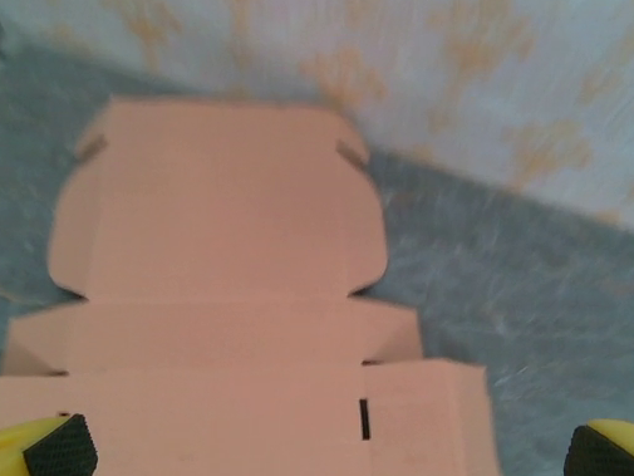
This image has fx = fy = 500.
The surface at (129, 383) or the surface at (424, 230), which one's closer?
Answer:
the surface at (129, 383)
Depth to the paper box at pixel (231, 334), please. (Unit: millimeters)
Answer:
~258 mm
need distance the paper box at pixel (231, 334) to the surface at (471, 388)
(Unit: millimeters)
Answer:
~131 mm
